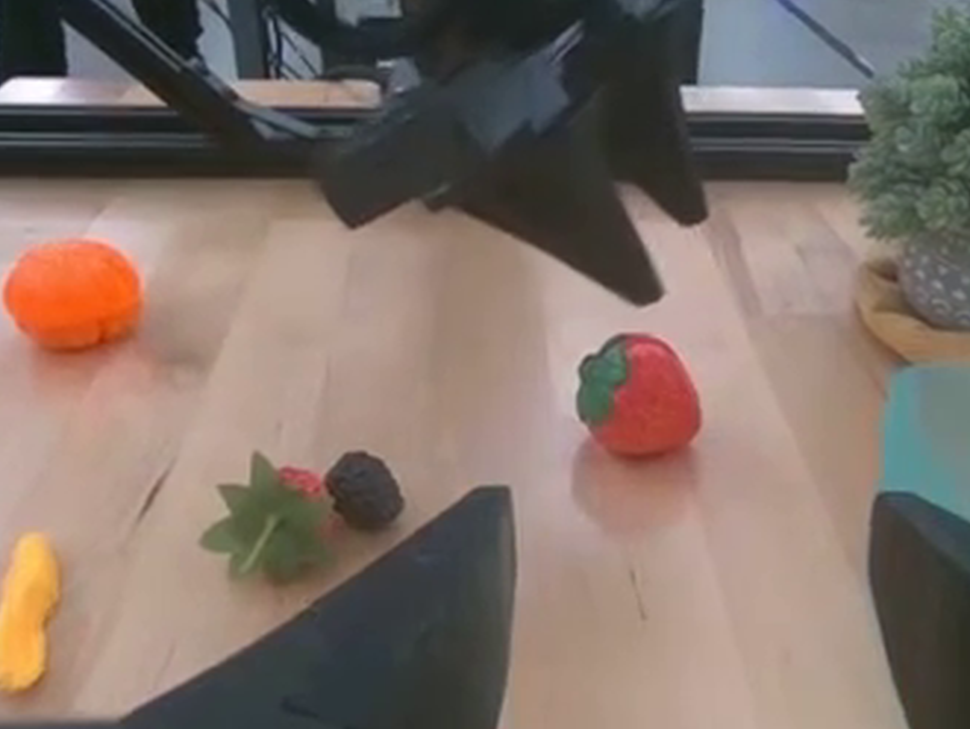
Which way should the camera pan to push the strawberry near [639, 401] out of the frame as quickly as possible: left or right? left
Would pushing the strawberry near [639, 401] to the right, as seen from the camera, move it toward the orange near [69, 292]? no
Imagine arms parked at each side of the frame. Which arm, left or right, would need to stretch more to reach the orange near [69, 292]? right
